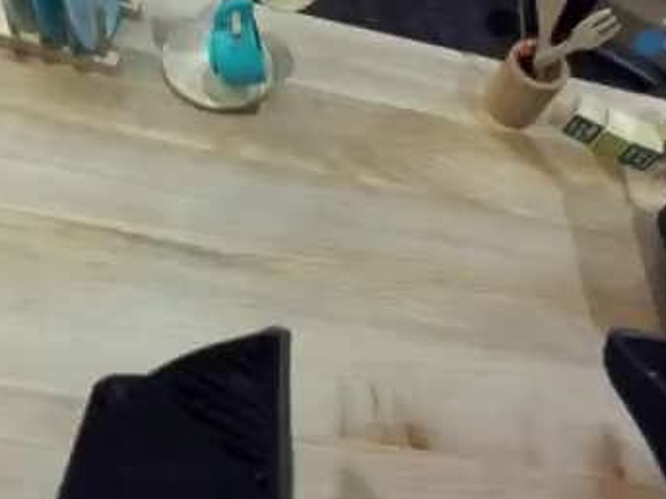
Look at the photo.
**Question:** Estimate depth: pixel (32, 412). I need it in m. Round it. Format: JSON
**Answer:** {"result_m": 0.48}

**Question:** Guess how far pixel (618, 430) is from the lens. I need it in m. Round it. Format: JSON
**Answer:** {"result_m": 0.58}

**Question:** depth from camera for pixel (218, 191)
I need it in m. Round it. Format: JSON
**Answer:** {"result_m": 0.60}

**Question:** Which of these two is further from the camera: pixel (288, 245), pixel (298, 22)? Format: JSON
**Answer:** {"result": "pixel (298, 22)"}

